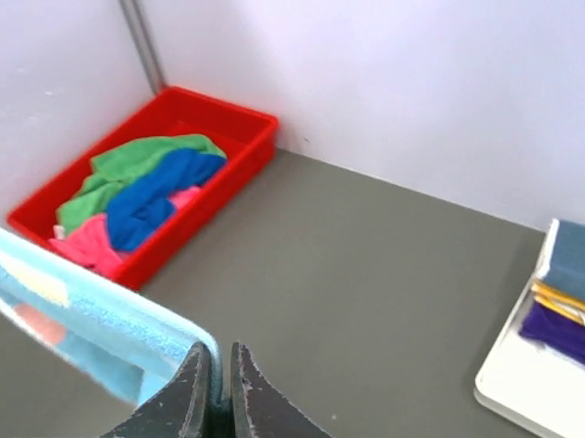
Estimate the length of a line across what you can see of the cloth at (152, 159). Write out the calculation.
Physical size ≈ 30.2 cm
Edges: (61, 205), (202, 134)
Size in pixels = √((202 − 61)² + (205 − 134)²) = 158 px
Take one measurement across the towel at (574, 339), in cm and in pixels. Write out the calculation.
Physical size ≈ 3.6 cm
Edges: (567, 355), (581, 326)
Size in pixels = √((581 − 567)² + (355 − 326)²) = 32 px
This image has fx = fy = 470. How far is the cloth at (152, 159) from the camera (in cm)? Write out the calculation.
Distance = focal length × physical size / size in pixels = 470 × 30.2 / 158 = 89.8 cm
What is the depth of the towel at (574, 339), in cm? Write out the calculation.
Distance = focal length × physical size / size in pixels = 470 × 3.6 / 32 = 52.9 cm
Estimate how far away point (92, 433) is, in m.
0.629
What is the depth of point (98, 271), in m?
0.753
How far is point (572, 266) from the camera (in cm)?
52.2
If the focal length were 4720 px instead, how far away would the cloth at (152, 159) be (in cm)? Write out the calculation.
Distance = focal length × physical size / size in pixels = 4720 × 30.2 / 158 = 902.2 cm
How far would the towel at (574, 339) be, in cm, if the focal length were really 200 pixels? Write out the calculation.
Distance = focal length × physical size / size in pixels = 200 × 3.6 / 32 = 22.5 cm
